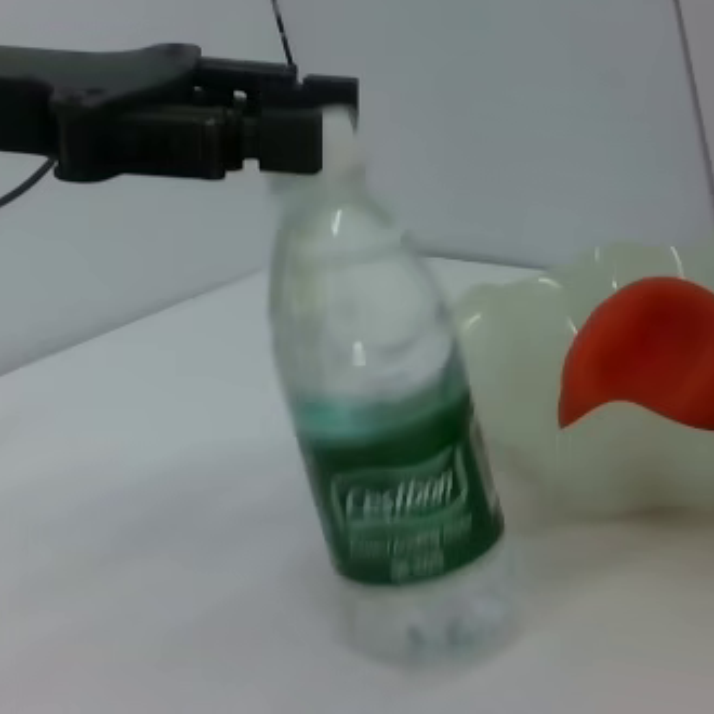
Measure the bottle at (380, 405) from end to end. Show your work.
True size ≈ 15.8 cm
Opposite edges: (320, 174), (445, 655)
Size in pixels = sqrt((445 - 320)^2 + (655 - 174)^2) = 497 px
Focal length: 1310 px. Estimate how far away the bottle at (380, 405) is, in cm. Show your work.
Distance = focal length * true size / size in pixels = 1310 * 15.8 / 497 = 41.6 cm
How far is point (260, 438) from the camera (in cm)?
66.5
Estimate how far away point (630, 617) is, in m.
0.423
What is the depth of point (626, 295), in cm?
50.9
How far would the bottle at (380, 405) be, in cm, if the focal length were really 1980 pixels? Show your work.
Distance = focal length * true size / size in pixels = 1980 * 15.8 / 497 = 62.9 cm
